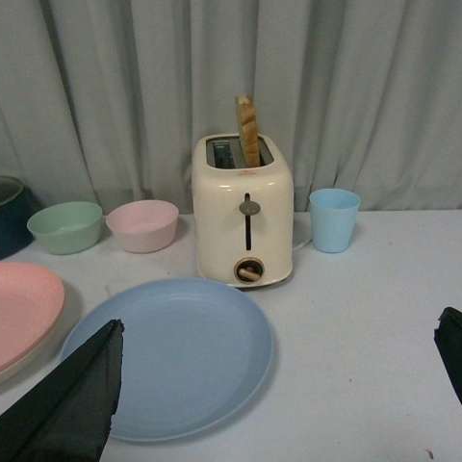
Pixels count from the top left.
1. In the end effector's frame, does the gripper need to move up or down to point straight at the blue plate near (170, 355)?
It's down.
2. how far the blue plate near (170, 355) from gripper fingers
It's 13.9 inches.
